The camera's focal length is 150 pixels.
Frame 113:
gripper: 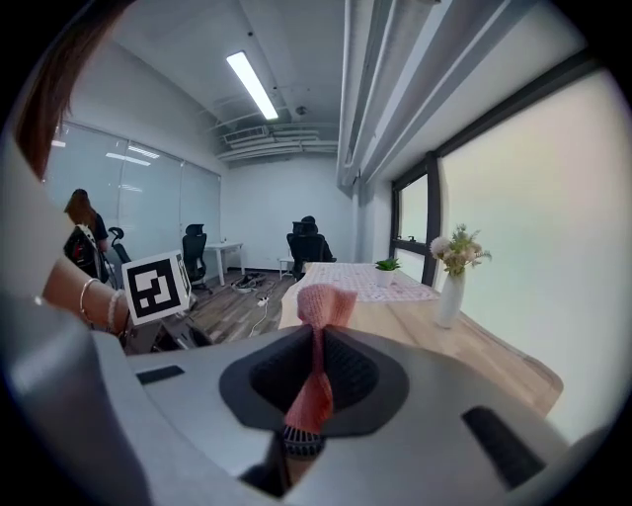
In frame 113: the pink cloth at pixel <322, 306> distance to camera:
11 cm
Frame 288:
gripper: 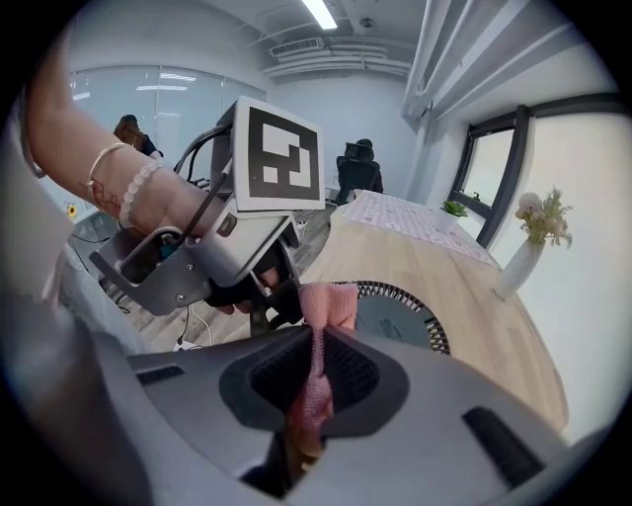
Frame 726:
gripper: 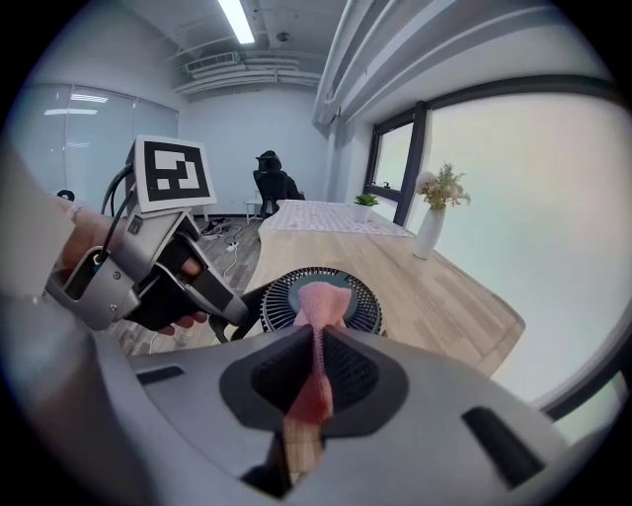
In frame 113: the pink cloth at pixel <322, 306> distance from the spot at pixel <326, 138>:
354 cm
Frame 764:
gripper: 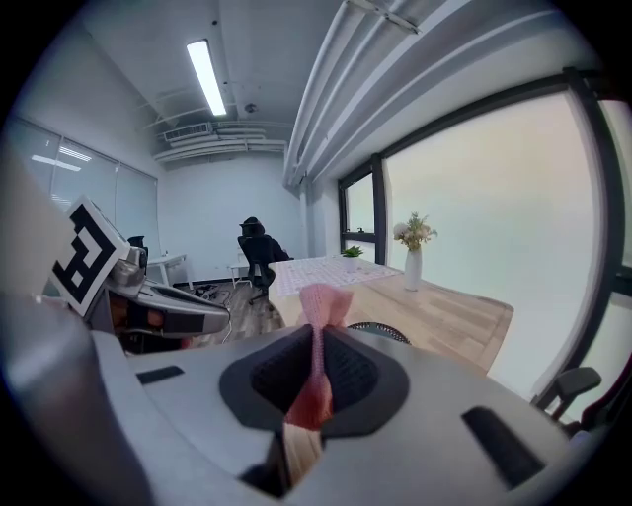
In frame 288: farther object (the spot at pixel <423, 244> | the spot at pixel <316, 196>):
the spot at pixel <423, 244>
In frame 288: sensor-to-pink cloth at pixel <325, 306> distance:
9 cm
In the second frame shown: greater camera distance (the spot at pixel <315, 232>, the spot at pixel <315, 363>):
the spot at pixel <315, 232>
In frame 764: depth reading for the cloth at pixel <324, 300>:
11 cm
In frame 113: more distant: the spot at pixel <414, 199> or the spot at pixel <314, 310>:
the spot at pixel <414, 199>
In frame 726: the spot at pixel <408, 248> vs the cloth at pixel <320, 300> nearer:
the cloth at pixel <320, 300>
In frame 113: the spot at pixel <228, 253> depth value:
347 cm
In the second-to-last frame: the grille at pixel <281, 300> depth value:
18 cm
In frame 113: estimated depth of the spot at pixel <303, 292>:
12 cm
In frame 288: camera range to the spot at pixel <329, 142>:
263 cm
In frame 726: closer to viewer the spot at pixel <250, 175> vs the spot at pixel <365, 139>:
the spot at pixel <365, 139>
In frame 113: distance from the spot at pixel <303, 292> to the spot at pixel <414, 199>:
198 cm
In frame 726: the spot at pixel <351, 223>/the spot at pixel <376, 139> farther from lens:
the spot at pixel <376, 139>
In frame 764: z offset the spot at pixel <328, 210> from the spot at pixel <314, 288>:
227 cm
